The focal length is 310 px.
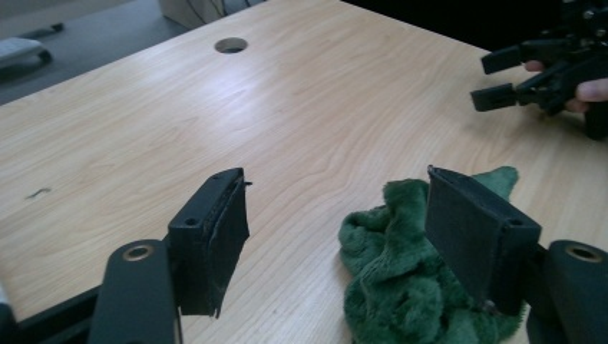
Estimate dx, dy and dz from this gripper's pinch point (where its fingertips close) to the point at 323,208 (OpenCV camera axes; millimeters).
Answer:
(7, 24, 160)

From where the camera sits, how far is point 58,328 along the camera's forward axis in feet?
0.19

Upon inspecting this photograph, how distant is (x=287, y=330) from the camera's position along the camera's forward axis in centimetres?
21.0

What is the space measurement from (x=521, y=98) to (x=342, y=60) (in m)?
0.23

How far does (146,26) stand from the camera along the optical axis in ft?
5.67

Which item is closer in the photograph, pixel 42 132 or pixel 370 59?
pixel 42 132

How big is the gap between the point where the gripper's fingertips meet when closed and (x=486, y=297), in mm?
57

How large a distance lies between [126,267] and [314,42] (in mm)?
464

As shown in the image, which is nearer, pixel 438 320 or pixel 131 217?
pixel 438 320

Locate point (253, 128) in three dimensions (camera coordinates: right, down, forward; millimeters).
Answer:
(-56, -48, 343)

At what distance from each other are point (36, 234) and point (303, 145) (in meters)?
0.24

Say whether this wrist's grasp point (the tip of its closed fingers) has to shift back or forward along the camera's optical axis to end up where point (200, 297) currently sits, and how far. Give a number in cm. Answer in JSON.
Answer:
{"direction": "back", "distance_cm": 4.0}

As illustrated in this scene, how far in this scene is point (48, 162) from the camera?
307 mm

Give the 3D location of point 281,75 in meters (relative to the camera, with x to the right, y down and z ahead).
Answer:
(-0.030, -0.128, 0.412)

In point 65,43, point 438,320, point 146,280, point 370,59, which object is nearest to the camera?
point 146,280

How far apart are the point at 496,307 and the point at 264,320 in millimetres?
174

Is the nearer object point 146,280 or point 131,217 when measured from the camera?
point 146,280

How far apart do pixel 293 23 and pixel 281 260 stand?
1.350ft

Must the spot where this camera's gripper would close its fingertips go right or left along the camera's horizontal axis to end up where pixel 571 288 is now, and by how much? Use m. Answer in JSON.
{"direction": "right", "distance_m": 0.037}

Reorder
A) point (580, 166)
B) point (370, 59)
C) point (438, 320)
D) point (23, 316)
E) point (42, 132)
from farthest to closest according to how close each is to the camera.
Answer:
point (370, 59) > point (42, 132) > point (580, 166) > point (23, 316) > point (438, 320)

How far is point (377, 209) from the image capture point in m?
0.22

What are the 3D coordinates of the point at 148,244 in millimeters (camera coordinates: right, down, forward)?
(-35, 16, 69)

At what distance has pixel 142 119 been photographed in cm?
35.1

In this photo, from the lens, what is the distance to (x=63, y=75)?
1409mm

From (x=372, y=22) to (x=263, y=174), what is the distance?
36.7 cm

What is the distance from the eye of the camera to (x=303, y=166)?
306 mm

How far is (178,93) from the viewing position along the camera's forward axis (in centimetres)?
38.3
